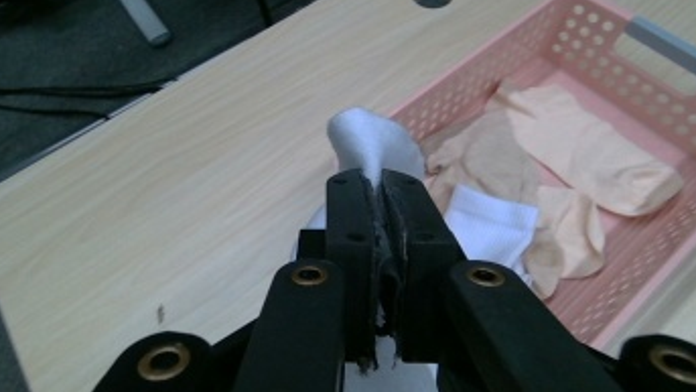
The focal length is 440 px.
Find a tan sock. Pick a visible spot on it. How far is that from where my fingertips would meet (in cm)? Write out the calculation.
Where the fingertips would meet: at (370, 214), depth ~ 11.4 cm
Tan sock: at (567, 139), depth ~ 41.6 cm
Forward = object depth - fingertip depth = 41.6 - 11.4 = 30.2 cm
Right of the fingertips ~ 21.3 cm
Down from the fingertips ~ -5.1 cm
Straight-line distance = sqrt(forward**2 + right**2 + down**2) = sqrt(30.2**2 + 21.3**2 + (-5.1)**2) = 37.3 cm
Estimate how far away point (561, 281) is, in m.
0.357
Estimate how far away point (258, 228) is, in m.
0.400
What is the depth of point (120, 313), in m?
0.371
